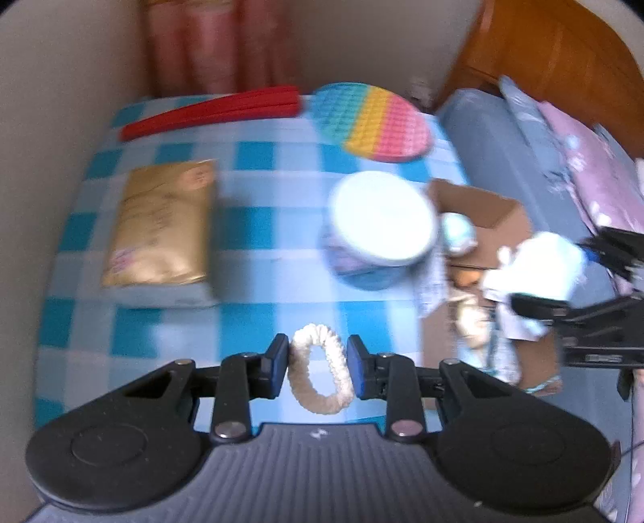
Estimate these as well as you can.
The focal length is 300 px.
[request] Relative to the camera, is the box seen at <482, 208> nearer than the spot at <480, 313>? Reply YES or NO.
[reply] NO
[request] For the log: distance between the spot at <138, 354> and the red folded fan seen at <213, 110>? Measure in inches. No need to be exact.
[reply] 13 in
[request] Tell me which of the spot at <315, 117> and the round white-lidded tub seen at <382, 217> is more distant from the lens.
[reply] the spot at <315, 117>
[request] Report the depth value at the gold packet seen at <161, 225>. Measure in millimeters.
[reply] 230 mm
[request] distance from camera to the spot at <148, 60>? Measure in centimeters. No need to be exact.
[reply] 43 cm
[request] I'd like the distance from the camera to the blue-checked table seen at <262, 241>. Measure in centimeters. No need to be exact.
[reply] 31 cm
